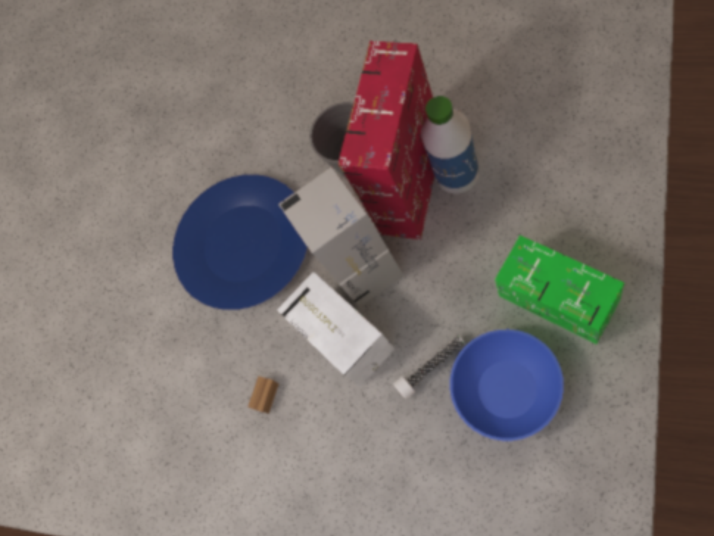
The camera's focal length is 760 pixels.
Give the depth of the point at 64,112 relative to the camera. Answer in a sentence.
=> Looking through the camera, the point at 64,112 is about 121.6 centimetres away.
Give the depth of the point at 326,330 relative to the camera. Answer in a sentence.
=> Looking through the camera, the point at 326,330 is about 90.1 centimetres away.
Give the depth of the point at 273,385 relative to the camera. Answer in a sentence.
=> Looking through the camera, the point at 273,385 is about 95.9 centimetres away.
